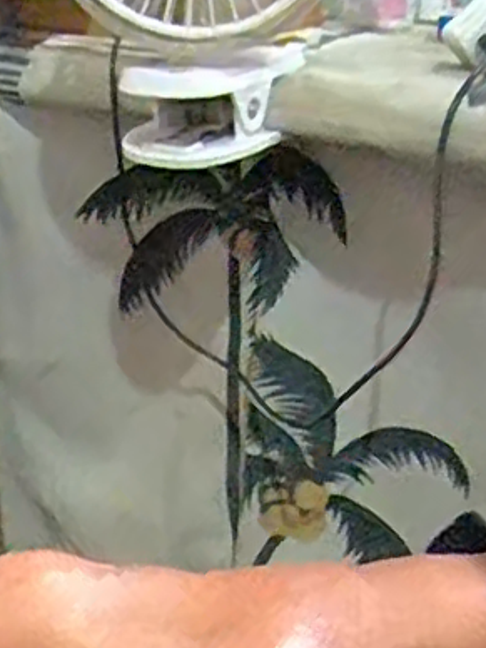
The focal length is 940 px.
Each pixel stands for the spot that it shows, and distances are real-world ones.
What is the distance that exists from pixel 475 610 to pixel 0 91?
0.489m

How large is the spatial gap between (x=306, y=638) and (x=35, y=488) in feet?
1.855

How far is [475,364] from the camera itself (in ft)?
1.686

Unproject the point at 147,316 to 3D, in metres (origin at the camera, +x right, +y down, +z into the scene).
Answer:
(-0.066, -0.005, 0.654)

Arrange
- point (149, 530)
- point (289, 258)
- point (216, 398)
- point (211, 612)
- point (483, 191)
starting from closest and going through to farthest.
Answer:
point (211, 612)
point (483, 191)
point (289, 258)
point (216, 398)
point (149, 530)

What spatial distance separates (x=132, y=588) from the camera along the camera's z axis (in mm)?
240

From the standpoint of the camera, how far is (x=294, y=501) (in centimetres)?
60.1

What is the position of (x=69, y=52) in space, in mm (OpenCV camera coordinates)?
(-110, -171, 590)

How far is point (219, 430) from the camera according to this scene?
65.5cm

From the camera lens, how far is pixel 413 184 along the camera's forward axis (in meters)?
0.475

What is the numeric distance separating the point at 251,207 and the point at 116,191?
3.98 inches

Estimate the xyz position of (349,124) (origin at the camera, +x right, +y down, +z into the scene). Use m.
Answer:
(0.055, -0.103, 0.480)

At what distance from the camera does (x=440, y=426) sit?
21.48 inches

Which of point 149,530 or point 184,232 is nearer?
point 184,232

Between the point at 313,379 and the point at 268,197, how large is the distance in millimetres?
116

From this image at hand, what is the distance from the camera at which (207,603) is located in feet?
0.782

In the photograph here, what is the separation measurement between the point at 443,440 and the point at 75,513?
334mm

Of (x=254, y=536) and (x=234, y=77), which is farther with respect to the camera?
(x=254, y=536)

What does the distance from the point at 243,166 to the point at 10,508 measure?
37.2 cm

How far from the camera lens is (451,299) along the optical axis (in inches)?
20.04

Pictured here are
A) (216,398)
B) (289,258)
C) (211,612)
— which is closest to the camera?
(211,612)

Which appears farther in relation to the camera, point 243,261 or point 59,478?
point 59,478

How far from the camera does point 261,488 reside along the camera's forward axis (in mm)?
602
